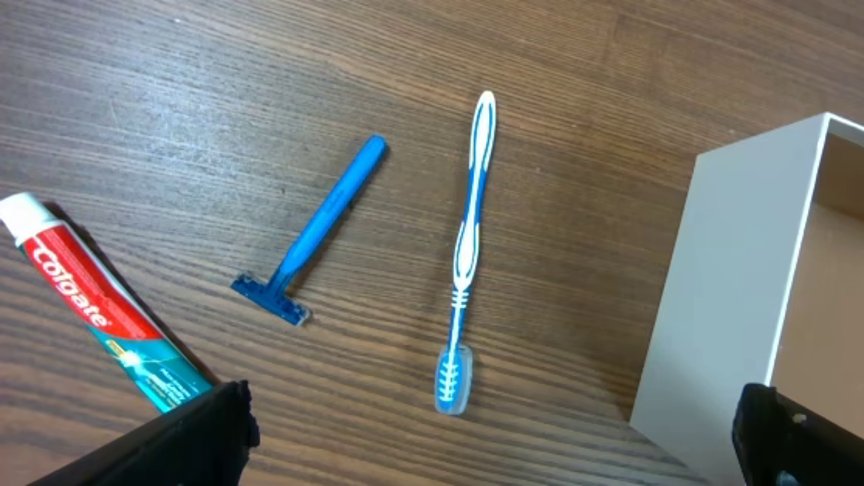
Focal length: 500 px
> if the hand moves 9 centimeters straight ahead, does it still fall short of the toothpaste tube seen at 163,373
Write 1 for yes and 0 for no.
1
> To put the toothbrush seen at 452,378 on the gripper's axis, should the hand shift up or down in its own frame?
The gripper should go down.
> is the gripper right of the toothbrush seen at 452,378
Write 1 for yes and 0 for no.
1
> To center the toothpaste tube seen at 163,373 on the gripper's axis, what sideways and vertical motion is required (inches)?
It's 6.6 inches left and 4.1 inches down.
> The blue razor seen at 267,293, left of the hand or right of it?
That's left.
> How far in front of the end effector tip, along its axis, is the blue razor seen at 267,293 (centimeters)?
Still 15.2 centimeters.
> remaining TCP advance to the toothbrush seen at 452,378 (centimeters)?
It's 14.0 centimeters.
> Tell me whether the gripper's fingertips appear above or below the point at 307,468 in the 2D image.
The gripper's fingertips appear above the point at 307,468 in the 2D image.
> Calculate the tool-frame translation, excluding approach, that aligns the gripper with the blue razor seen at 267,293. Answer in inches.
Move the gripper 4.7 inches left and 2.9 inches down.
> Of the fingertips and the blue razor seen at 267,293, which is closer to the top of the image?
The blue razor seen at 267,293 is closer to the top edge than the fingertips.
